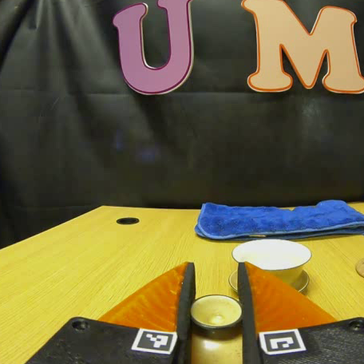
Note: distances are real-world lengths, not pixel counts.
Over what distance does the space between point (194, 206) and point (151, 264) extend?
35.7cm

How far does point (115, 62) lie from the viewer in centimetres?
63.5

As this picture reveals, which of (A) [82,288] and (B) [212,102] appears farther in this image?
(B) [212,102]

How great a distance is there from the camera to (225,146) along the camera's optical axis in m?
0.634

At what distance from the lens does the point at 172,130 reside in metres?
0.648

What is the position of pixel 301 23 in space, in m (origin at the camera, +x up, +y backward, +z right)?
(0.460, -0.492, 0.293)

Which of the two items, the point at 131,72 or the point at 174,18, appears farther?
the point at 131,72

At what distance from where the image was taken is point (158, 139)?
667 millimetres

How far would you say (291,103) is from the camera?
0.566 metres

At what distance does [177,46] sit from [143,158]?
1.103 ft

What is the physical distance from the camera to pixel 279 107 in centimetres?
57.6

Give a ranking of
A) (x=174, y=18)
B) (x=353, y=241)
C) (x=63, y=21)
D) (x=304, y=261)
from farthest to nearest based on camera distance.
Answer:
1. (x=63, y=21)
2. (x=174, y=18)
3. (x=353, y=241)
4. (x=304, y=261)

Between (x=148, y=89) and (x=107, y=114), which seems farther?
(x=107, y=114)

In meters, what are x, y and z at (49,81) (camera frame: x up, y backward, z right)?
(0.301, -0.606, -0.388)

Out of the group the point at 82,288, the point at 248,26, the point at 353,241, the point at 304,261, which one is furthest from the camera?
the point at 248,26

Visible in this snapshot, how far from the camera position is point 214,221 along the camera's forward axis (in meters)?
0.475

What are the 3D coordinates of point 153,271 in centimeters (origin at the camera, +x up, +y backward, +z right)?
(-14.1, -33.8, -4.3)

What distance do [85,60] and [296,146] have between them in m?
0.643

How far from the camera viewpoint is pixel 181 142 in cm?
65.4

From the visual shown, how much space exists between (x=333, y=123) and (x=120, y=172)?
590 mm

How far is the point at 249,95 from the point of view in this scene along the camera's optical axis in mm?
582

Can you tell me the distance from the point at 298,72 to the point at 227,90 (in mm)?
187

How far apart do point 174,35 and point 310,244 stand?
56.7 centimetres
